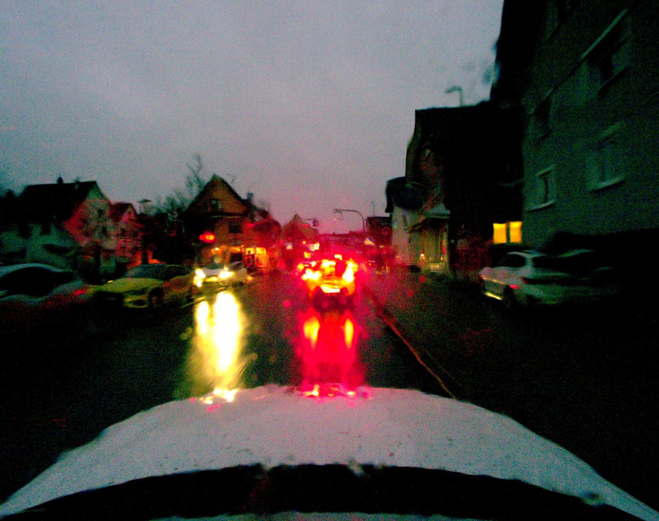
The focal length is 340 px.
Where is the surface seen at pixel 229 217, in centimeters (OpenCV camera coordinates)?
(-1356, -562, 4481)

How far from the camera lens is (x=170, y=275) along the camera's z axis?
1121 centimetres

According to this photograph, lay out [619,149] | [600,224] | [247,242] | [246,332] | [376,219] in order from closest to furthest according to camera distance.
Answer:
[246,332]
[619,149]
[600,224]
[376,219]
[247,242]

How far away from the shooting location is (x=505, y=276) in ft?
28.1

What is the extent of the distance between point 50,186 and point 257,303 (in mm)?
41607

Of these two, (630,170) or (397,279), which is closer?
(630,170)

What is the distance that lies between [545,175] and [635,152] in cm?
466

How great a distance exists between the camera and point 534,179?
12.4 metres

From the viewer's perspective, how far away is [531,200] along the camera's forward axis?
12.8 meters

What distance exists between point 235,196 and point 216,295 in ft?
98.7

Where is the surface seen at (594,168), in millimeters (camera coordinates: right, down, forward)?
(6537, -2259, 8950)

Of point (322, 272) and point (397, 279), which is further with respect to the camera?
point (397, 279)

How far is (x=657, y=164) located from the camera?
674cm

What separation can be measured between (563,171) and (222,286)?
14.9 meters

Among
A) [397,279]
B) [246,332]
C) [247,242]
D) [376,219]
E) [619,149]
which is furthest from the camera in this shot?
[247,242]

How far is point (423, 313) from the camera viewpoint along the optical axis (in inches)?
344

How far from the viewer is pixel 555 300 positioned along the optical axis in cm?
710

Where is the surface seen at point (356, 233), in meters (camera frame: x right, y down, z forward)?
(2.45, -2.55, 32.87)

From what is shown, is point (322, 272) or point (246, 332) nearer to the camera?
point (246, 332)

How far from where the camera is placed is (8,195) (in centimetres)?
1213

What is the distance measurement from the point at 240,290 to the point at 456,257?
475 inches

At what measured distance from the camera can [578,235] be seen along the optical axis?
9.61 m

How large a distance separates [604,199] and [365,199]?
19.6 metres
